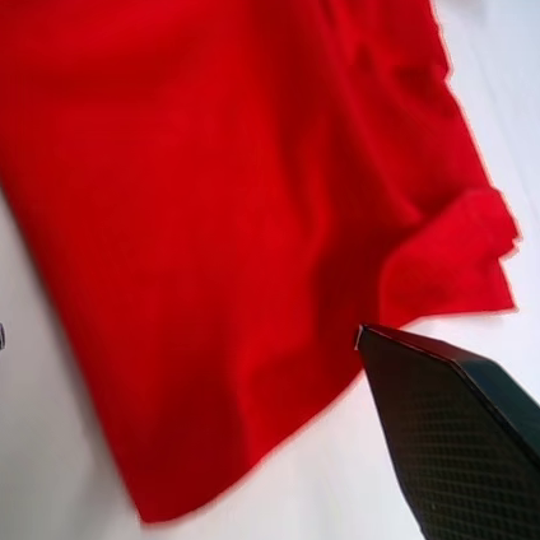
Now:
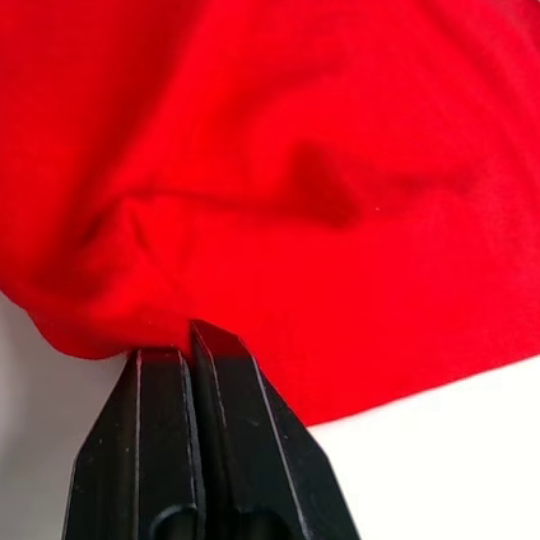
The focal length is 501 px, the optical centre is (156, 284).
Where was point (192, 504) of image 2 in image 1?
on the gripper
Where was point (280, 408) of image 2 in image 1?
on the gripper
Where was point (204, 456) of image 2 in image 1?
on the gripper
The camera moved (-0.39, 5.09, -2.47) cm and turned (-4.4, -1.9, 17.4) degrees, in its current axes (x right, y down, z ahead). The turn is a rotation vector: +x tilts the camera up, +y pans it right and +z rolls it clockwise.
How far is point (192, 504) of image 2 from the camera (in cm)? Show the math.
Match in image 1: it moves with the camera, so can't triangulate
Depth by eye: about 5.6 cm
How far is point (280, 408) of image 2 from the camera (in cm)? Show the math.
Match in image 1: it moves with the camera, so can't triangulate
Depth by eye: about 6.8 cm
